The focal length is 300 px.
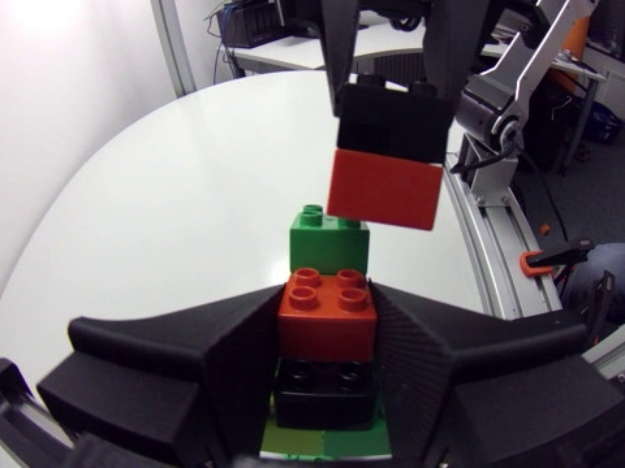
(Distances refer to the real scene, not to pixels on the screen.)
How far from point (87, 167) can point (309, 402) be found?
838mm

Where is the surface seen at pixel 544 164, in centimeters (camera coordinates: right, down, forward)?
(139.9, -39.2, 134.1)

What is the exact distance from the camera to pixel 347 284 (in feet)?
0.341

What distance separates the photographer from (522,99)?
9.50 inches

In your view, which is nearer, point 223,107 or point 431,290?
point 431,290

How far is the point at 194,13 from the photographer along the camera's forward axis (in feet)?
3.398

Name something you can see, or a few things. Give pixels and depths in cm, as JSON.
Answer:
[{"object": "red four-stud brick", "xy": [327, 298], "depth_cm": 9.8}, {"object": "black studded brick", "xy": [327, 389], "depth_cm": 8.1}, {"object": "green brick", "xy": [328, 237], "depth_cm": 11.5}]

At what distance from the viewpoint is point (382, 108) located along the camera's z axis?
2.70 inches

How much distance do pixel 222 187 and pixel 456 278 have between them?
1.223 feet

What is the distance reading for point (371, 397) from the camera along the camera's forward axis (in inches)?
3.07

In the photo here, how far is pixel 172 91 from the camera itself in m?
1.064

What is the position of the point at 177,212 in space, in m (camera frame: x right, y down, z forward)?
(-0.217, -0.032, 0.442)

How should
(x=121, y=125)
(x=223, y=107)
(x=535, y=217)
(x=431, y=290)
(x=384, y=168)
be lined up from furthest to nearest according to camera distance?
1. (x=535, y=217)
2. (x=121, y=125)
3. (x=223, y=107)
4. (x=431, y=290)
5. (x=384, y=168)

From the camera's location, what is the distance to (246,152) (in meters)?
0.524

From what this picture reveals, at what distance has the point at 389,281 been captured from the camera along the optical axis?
32.2 cm

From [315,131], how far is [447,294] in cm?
38.8

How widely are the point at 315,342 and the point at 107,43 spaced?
1.070 m

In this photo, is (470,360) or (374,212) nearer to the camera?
(470,360)
